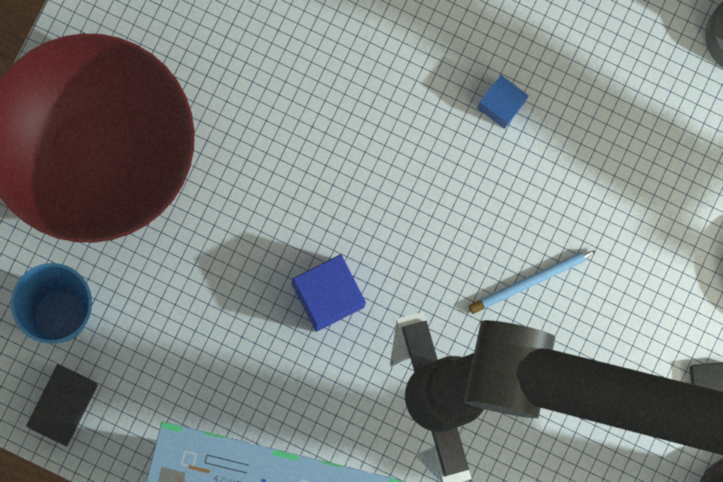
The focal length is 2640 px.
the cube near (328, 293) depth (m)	2.43
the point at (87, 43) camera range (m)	2.44
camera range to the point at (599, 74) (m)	2.52
